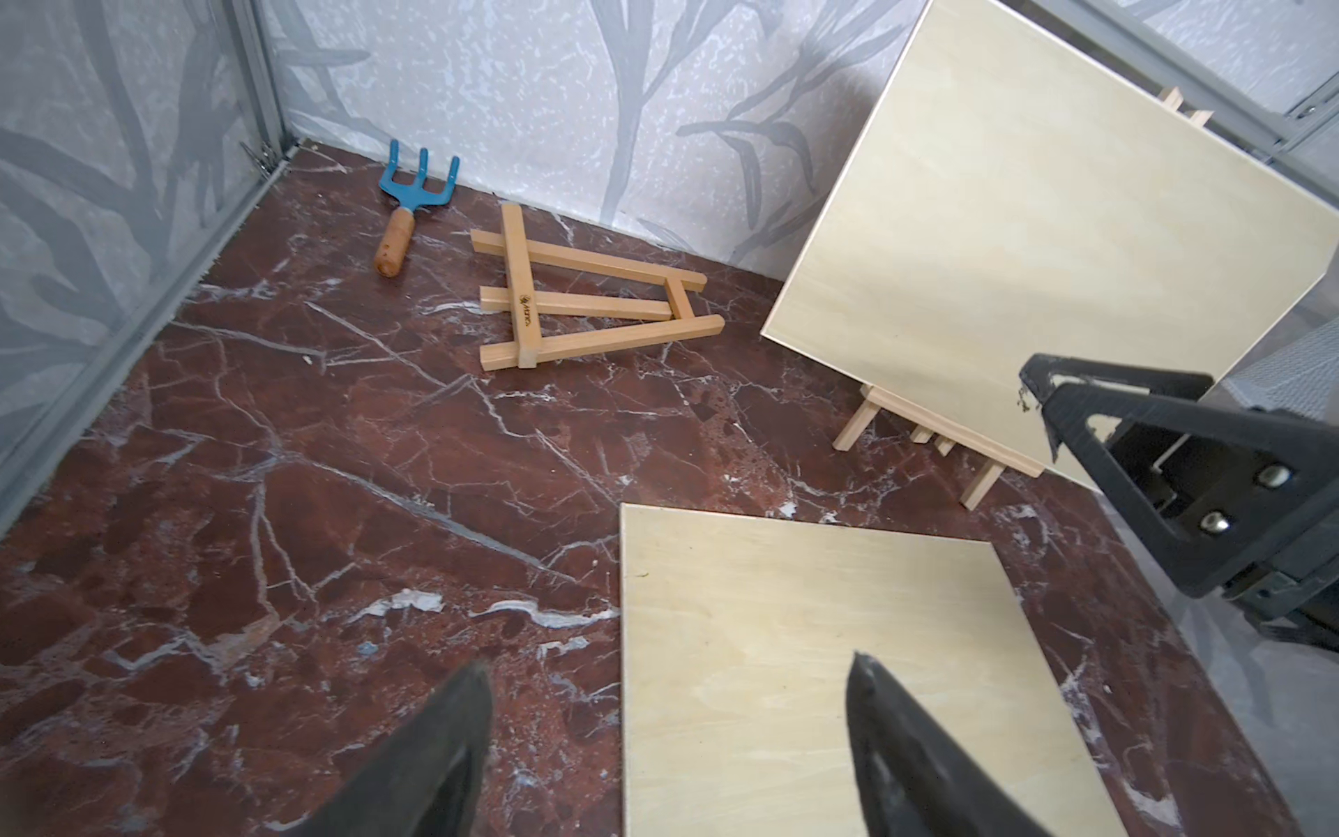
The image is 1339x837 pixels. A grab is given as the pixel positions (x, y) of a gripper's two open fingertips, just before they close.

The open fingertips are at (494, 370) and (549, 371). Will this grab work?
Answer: No

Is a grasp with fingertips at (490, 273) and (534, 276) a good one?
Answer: Yes

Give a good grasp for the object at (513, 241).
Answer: [[482, 299], [547, 287]]

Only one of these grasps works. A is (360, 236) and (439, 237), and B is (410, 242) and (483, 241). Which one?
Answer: A

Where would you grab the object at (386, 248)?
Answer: [[375, 243], [420, 252]]

